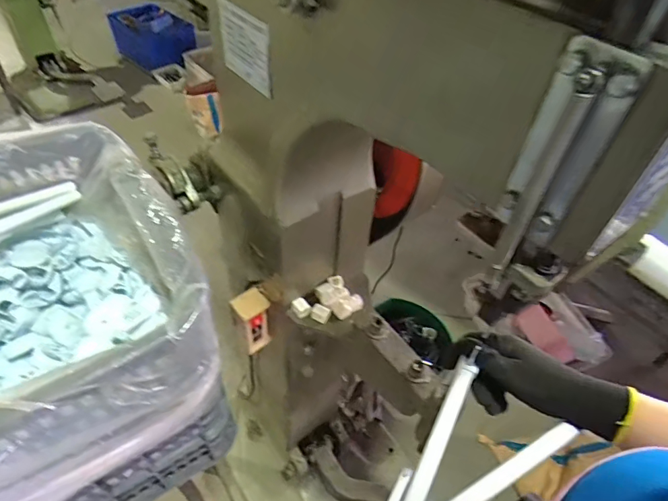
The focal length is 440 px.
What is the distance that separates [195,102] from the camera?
215.5 cm

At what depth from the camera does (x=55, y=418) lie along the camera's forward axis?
0.43 metres

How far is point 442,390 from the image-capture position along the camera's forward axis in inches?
21.32

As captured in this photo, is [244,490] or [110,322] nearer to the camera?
[110,322]

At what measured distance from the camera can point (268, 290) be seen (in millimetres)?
713

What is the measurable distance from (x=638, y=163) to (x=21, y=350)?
71.2cm

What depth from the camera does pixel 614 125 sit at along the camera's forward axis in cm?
21.3

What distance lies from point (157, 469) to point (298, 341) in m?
0.27

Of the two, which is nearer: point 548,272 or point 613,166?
point 613,166

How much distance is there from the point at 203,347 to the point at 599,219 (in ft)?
1.33

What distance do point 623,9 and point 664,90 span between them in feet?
0.13

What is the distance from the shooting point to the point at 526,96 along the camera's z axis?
37.3 centimetres

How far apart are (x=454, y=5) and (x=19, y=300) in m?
0.66

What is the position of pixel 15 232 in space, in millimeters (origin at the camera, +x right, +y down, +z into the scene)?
(-469, -26, 651)

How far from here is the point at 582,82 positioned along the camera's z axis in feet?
0.68

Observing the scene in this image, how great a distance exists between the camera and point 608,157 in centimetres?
22.5

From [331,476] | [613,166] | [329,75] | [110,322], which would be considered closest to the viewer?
[613,166]

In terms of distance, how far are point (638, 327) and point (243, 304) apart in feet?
5.83

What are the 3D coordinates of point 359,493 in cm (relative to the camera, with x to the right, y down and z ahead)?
(6.7, 64.0, 116.6)

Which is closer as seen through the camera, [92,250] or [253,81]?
[253,81]

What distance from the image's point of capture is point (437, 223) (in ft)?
6.20

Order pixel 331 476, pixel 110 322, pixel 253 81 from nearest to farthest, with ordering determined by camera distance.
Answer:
pixel 253 81, pixel 110 322, pixel 331 476

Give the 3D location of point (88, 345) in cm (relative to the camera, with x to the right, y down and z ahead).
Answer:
(-31.6, 12.3, 57.0)
